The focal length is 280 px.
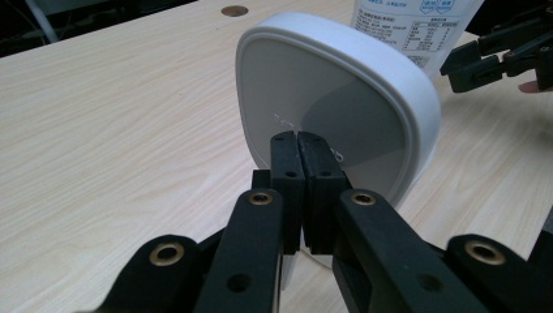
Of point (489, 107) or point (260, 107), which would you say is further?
point (489, 107)

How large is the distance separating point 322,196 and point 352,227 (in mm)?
16

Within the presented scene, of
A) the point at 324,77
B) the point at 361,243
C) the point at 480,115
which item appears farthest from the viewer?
the point at 480,115

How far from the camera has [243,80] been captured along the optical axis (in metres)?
0.134

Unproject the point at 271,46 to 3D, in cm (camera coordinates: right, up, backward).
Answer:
(-0.2, 3.7, -9.4)

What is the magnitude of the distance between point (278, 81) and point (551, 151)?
352 millimetres

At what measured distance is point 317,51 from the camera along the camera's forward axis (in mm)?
83

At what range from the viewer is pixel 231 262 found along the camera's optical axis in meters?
0.055

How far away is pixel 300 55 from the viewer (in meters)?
0.089

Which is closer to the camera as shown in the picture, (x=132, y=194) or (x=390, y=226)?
(x=390, y=226)

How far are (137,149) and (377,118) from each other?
0.264 m

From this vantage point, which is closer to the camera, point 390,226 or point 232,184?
point 390,226

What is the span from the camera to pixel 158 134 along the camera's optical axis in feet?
0.984

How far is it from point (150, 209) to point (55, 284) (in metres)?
0.080

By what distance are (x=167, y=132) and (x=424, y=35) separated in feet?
0.869

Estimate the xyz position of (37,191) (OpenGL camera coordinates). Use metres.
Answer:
(-0.213, -0.031, -0.250)

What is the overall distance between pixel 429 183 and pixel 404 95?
21.4cm

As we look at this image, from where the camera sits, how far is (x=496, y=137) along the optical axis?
31.3 centimetres

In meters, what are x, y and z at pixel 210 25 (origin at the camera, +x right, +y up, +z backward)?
(-0.110, 0.219, -0.470)

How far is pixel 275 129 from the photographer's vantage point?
14.1 centimetres

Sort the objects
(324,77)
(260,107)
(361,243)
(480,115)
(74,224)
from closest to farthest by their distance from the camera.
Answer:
1. (361,243)
2. (324,77)
3. (260,107)
4. (74,224)
5. (480,115)

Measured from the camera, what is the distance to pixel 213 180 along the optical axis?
0.864ft

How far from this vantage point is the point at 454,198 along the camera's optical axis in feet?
0.847
